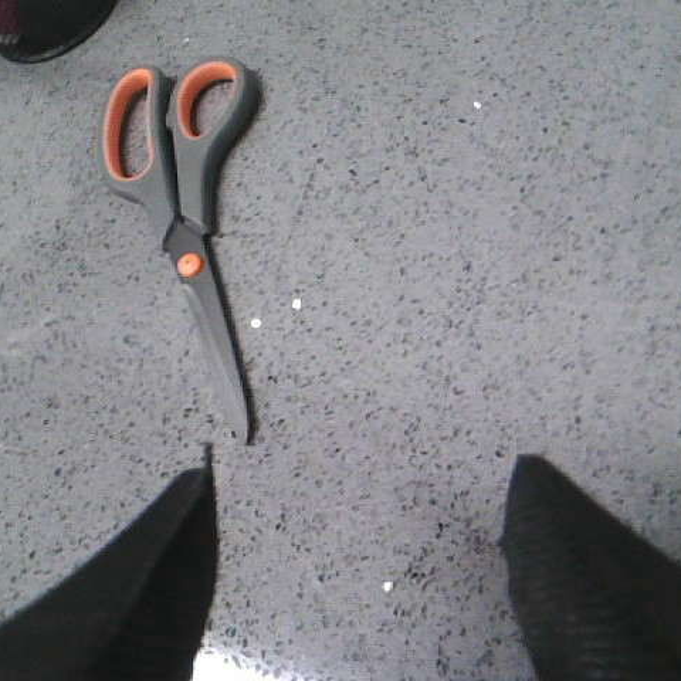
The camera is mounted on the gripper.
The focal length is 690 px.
Determine whether the gripper is lined up with the scissors seen at (182, 213) to a tolerance of 2 inches. (Y/N) N.
how much further forward from fingertips to the scissors seen at (182, 213)
In inches, please. Roughly is fine. Number only. 8
